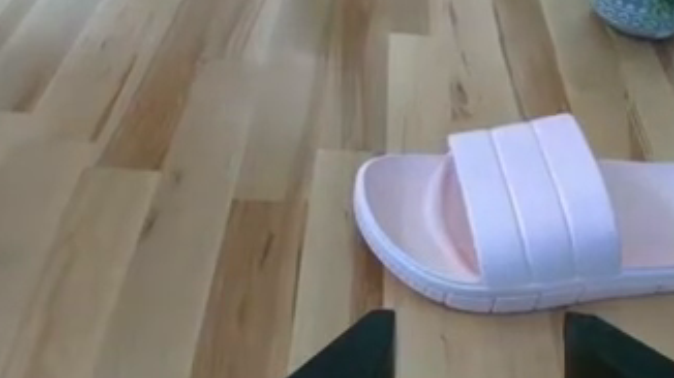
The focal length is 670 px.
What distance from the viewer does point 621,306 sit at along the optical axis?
341 millimetres

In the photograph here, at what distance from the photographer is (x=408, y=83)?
48.4 centimetres

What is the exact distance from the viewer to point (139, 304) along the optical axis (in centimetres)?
34.1

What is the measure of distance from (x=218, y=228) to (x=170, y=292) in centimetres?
4.8

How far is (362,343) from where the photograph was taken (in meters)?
0.090

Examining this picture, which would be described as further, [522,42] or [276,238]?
[522,42]

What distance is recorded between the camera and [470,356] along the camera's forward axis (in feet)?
1.049

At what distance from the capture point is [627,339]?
0.285 feet

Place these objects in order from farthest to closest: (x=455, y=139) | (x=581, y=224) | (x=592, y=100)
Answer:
(x=592, y=100)
(x=455, y=139)
(x=581, y=224)

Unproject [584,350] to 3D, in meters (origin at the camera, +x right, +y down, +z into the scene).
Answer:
(0.034, 0.022, 0.087)

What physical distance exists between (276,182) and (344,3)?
0.222m

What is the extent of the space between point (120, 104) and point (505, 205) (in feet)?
0.866

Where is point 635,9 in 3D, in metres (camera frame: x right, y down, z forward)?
(0.235, -0.142, 0.508)

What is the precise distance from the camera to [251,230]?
37.8cm

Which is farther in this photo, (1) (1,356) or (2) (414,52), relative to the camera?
(2) (414,52)

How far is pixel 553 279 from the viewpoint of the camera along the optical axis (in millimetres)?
321

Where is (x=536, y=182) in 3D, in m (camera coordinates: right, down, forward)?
(0.101, -0.003, 0.331)

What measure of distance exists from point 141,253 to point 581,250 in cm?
22.7

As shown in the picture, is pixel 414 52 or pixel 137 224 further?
pixel 414 52

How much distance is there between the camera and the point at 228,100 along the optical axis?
0.463 m

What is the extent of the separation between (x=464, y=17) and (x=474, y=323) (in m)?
0.309

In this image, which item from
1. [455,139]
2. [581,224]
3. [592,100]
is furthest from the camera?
[592,100]

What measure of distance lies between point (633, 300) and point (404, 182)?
0.142 m
